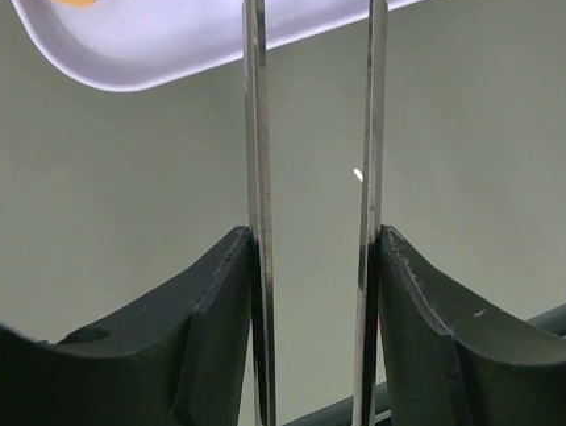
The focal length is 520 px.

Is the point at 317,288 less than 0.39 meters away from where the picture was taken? yes
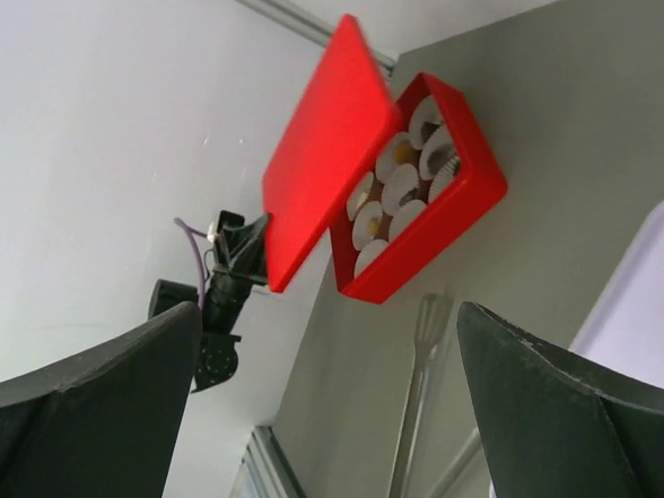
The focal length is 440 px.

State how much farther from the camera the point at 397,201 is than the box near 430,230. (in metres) Estimated 0.093 meters.
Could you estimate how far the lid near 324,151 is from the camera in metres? The camera is 0.438 meters from the lid near 324,151.
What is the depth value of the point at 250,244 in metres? Close to 0.549 meters.
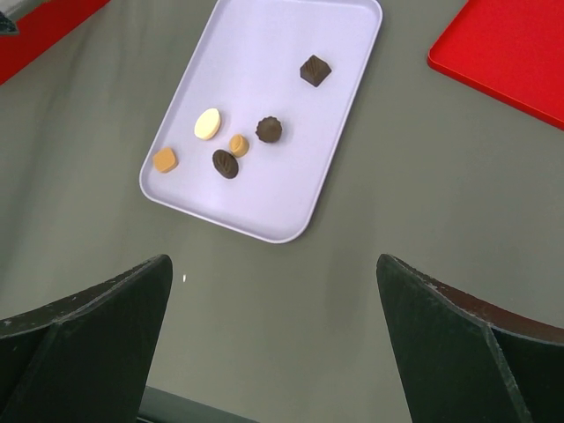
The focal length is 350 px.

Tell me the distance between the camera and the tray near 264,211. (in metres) The tray near 264,211 sits about 0.376 meters away.
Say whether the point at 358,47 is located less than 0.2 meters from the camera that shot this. no
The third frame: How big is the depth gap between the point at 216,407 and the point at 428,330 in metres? About 0.243 meters.
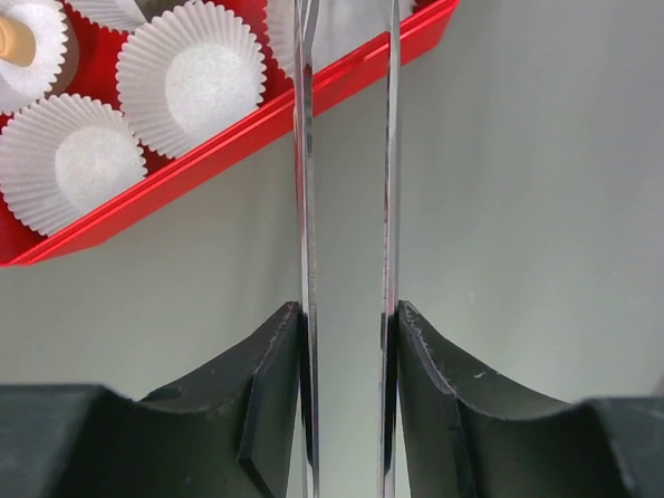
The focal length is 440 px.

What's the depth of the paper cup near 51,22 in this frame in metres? About 0.221 meters from the camera.
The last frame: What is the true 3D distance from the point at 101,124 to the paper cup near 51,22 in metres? The distance is about 0.051 meters.
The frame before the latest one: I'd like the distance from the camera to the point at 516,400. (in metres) The depth is 0.063 meters.
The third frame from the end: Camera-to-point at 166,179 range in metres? Roughly 0.712 meters.
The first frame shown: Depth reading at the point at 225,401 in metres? 0.104 meters or so.
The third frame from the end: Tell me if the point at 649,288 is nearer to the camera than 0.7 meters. yes
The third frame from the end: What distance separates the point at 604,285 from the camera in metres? About 0.345 meters from the camera.
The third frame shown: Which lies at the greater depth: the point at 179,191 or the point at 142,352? The point at 179,191 is more distant.
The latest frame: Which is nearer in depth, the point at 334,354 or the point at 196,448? The point at 196,448, it seems.
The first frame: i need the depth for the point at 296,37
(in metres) Around 0.197 meters.
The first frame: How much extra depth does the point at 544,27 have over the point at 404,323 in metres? My estimate is 0.106 meters.
